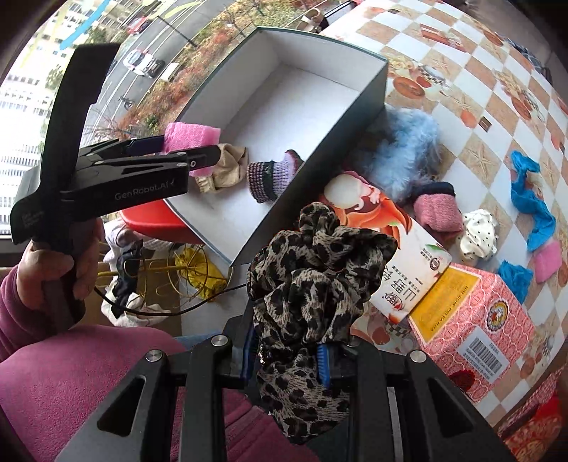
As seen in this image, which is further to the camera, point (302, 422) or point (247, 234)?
point (247, 234)

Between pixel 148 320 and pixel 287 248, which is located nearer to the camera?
pixel 287 248

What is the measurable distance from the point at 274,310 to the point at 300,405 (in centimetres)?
4.5

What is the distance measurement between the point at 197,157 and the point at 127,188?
0.068 meters

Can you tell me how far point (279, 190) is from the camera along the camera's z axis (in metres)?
0.255

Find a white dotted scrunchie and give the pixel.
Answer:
(477, 238)

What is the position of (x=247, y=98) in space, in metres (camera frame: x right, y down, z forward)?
(-0.067, -0.246, 0.311)

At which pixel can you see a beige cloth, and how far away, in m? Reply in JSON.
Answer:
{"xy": [227, 166], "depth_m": 0.296}

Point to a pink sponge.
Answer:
(547, 261)

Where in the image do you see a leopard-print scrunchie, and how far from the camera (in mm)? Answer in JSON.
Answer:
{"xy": [312, 280], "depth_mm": 85}

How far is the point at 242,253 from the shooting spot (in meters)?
0.211

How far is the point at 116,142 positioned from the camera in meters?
0.146

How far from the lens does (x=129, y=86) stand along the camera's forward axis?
7.944ft

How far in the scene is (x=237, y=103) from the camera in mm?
303

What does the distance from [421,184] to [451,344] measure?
0.572 feet

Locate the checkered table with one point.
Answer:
(461, 71)

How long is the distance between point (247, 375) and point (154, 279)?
3.201 feet

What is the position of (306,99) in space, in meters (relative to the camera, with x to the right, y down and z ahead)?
(0.030, -0.218, 0.280)

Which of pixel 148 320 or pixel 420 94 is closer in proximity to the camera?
pixel 420 94

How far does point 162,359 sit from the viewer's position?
2.40 inches

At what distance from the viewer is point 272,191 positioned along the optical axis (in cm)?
25.9

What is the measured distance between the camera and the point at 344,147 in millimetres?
228

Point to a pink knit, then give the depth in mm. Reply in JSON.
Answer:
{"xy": [438, 210], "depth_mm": 183}
